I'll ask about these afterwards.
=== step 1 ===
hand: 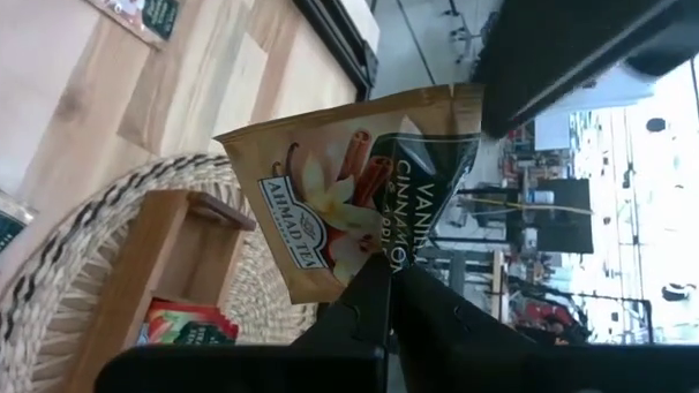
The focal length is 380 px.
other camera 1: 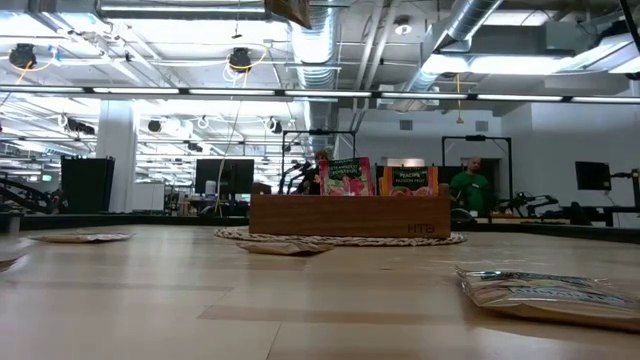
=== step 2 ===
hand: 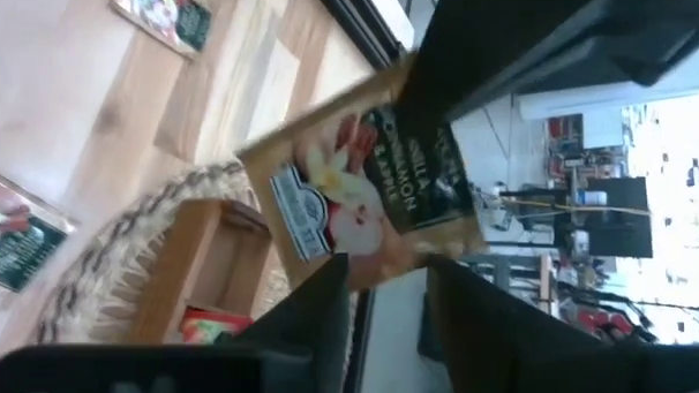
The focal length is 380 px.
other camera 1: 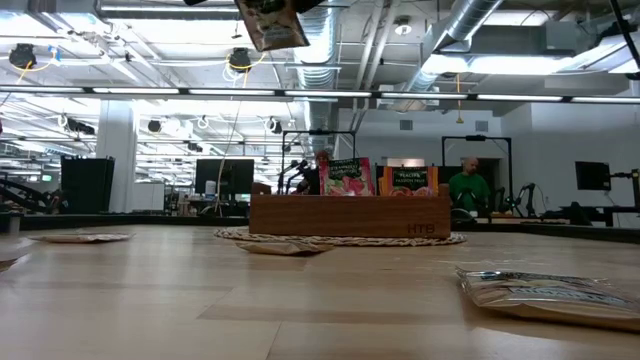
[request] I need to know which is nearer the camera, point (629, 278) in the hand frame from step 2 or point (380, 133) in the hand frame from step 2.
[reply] point (380, 133) in the hand frame from step 2
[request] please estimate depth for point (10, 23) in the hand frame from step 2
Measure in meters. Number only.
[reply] 0.24
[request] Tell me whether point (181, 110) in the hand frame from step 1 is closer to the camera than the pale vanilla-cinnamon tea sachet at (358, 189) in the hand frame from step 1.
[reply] Nope.
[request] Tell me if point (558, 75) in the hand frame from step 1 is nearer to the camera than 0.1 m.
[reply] Yep.
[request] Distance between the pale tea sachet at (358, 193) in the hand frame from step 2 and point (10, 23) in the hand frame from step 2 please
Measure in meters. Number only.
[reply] 0.27
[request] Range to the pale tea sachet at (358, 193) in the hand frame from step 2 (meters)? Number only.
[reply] 0.12
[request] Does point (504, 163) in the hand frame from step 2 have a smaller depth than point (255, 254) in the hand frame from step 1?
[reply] Nope.
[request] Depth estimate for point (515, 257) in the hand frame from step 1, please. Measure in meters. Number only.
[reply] 3.27
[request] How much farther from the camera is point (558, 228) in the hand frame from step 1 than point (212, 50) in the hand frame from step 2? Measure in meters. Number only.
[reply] 2.62
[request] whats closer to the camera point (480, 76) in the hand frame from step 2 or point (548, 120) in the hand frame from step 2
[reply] point (480, 76) in the hand frame from step 2
